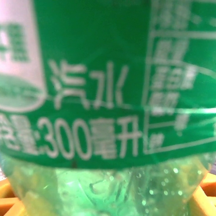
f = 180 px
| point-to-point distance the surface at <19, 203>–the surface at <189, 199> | 5.6 cm |
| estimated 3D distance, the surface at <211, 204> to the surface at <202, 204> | 0.3 cm |
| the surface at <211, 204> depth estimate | 5.5 cm |
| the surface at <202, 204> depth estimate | 5.6 cm |
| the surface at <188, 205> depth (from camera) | 5.6 cm |
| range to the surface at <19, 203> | 5.8 cm |
